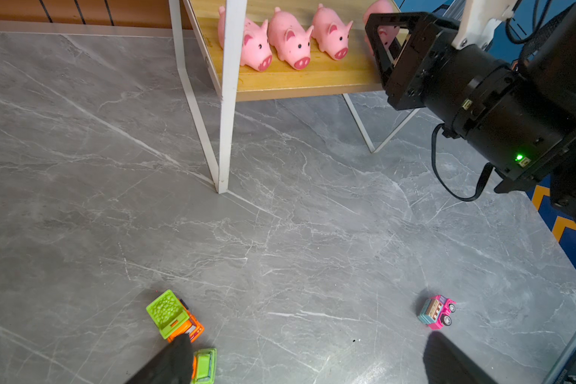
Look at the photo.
Along the approach direction, how far is the plump pig at pixel (288,37) past the fingertips?
A. 0.19 meters
B. 0.33 meters
A. 0.19 meters

In the gripper's frame, what is the left/right and up/down move toward the plump pig at pixel (288,37)?
A. left: 0.02 meters, up: 0.11 meters
B. left: 0.02 meters, down: 0.11 meters
A. left: 0.02 meters, up: 0.11 meters

